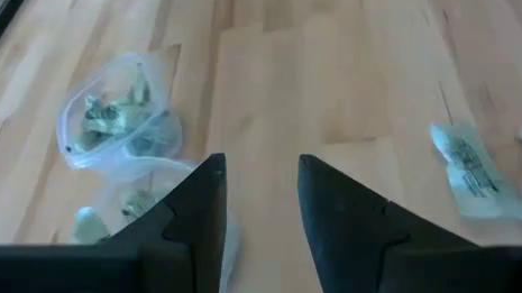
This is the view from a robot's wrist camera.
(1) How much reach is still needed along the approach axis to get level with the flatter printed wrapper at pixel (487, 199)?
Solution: 5.6 centimetres
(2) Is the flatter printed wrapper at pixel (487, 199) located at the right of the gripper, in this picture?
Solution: Yes
